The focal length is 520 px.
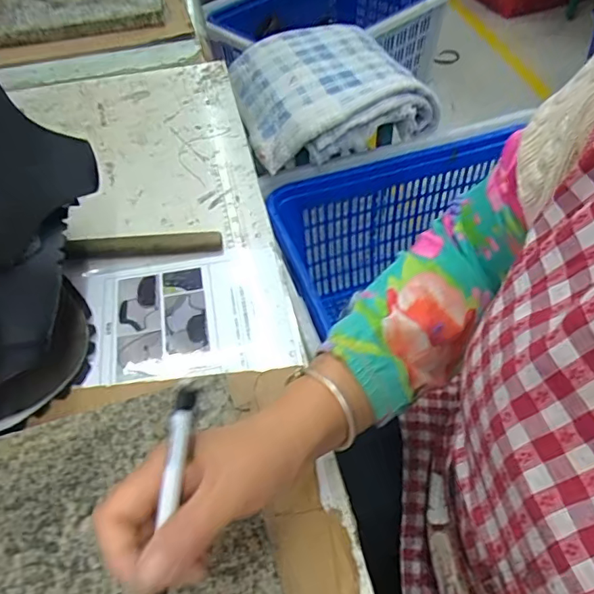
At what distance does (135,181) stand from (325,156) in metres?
0.61

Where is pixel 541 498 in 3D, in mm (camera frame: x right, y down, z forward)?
(97, 80, 208)

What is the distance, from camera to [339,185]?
1222 mm

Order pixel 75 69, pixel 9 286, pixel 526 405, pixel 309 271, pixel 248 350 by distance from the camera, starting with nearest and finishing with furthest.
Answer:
pixel 526 405 → pixel 9 286 → pixel 248 350 → pixel 75 69 → pixel 309 271

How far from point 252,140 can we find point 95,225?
0.63m

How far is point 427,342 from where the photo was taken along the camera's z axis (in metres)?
0.37

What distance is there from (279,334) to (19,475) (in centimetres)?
23.4

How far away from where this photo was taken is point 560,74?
247.8 centimetres

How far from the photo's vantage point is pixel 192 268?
0.54 m

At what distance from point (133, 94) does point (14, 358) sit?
519 millimetres

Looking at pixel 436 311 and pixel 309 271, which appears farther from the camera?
pixel 309 271

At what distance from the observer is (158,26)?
3.005ft

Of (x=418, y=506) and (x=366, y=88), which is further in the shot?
(x=366, y=88)

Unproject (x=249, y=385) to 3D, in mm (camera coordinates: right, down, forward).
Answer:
(-41, 76, 449)

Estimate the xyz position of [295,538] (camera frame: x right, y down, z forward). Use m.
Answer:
(-0.001, 0.170, 0.368)

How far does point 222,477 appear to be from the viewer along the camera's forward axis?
28.2 centimetres

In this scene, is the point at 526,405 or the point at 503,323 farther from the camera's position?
the point at 503,323

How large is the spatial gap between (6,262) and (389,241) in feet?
3.64

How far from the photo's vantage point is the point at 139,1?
0.94 meters

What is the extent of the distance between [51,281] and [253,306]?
0.18m

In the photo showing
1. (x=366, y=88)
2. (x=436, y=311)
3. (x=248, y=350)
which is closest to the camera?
(x=436, y=311)

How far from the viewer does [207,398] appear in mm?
415

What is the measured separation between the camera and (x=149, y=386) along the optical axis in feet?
1.49
